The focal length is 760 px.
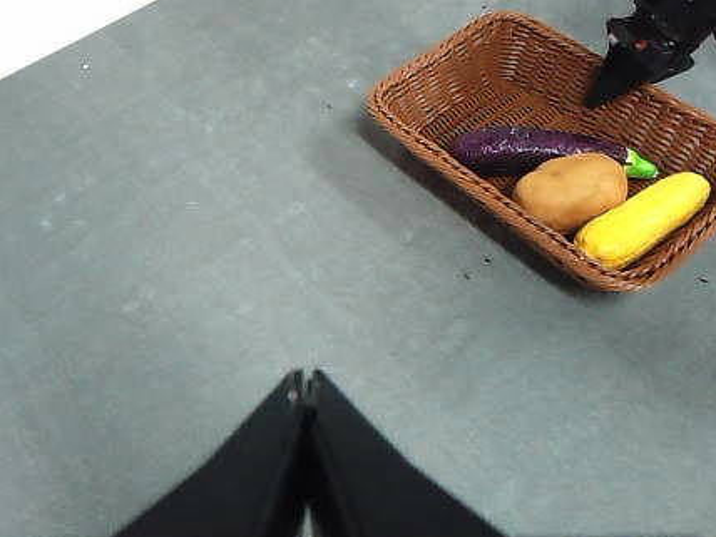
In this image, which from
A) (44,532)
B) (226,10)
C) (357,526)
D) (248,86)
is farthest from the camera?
(226,10)

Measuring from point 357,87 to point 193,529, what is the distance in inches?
28.25

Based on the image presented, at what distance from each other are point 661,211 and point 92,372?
1.488 feet

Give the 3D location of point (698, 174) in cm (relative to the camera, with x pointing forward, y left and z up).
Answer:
(61.9, -26.7, 7.4)

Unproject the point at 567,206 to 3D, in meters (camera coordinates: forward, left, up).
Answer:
(0.602, -0.162, 0.048)

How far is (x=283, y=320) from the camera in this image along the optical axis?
2.002 ft

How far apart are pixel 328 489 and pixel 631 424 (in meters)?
0.503

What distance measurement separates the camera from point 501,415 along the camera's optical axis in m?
0.558

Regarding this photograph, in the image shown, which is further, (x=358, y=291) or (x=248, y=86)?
(x=248, y=86)

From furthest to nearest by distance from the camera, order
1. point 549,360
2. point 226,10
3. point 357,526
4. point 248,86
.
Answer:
point 226,10
point 248,86
point 549,360
point 357,526

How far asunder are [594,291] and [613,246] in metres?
0.055

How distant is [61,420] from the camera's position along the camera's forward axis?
0.567 metres

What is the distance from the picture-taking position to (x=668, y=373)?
0.575 m

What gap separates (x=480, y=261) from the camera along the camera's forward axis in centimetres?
63.4

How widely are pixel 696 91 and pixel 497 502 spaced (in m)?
0.454

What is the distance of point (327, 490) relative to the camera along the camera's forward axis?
0.097 m

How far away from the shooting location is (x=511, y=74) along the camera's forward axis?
2.472 feet

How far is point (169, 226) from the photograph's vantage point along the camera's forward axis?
67.2 centimetres

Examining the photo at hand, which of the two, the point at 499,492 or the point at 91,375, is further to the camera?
the point at 91,375

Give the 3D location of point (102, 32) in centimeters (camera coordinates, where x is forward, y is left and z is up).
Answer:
(83.8, 28.9, 26.8)

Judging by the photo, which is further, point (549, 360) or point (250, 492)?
point (549, 360)

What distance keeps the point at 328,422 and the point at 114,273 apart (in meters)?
0.573

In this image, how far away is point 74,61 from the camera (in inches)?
31.90
